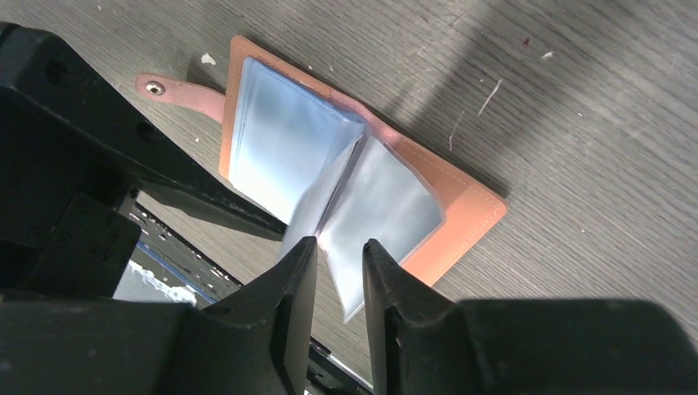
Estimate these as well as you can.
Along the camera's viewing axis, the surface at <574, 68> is one hundred twenty-eight millimetres out.
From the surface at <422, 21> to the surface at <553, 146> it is seventy-four millimetres.
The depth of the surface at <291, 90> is one hundred seventy-three millimetres.
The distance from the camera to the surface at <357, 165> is one hundred eighty-three millimetres.
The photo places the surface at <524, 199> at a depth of one hundred sixty-four millimetres.
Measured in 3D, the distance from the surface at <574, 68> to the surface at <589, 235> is seventy-seven millimetres.
